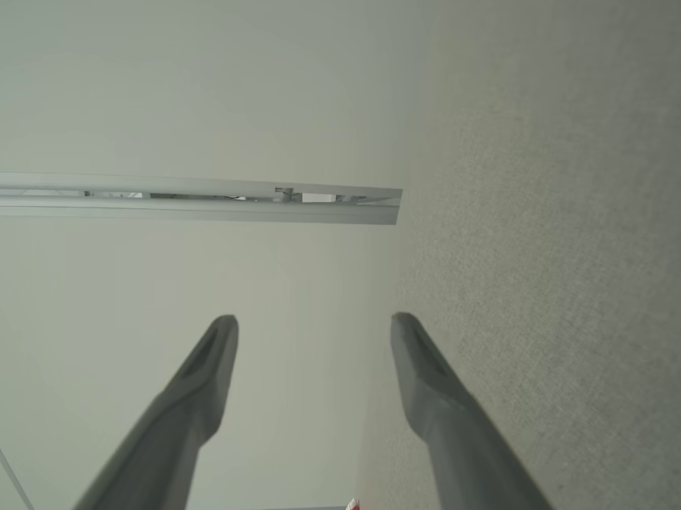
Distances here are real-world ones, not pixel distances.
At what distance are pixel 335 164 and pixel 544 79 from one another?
551 millimetres

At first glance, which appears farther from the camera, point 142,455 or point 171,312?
point 171,312

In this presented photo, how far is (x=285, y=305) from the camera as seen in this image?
0.803 metres

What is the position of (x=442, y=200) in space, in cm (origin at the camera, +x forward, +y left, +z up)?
(27.6, -7.0, 3.8)

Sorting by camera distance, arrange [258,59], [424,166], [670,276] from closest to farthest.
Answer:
[670,276], [424,166], [258,59]

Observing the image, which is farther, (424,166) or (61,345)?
(61,345)

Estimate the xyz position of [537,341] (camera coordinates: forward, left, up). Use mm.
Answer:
(168, -85, -38)

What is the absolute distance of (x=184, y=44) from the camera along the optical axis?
60.6cm

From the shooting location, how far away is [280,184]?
2.335 feet

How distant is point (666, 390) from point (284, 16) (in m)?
0.670

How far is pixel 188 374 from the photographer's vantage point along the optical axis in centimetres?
8.1

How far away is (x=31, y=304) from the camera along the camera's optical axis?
715mm

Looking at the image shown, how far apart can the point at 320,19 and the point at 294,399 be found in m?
0.777

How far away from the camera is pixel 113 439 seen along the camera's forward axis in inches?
34.01

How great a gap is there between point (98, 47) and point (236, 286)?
45.8 centimetres

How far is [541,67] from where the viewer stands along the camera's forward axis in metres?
0.181

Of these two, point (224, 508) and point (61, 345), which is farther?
point (224, 508)

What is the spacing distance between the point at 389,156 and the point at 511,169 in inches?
21.41

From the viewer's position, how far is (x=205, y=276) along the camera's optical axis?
75.3cm

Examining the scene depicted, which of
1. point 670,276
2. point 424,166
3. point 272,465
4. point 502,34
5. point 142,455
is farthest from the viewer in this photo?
point 272,465

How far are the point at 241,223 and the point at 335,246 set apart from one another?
7.45 inches

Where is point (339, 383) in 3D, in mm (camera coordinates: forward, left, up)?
(899, 3, -312)

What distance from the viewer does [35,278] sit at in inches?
27.54
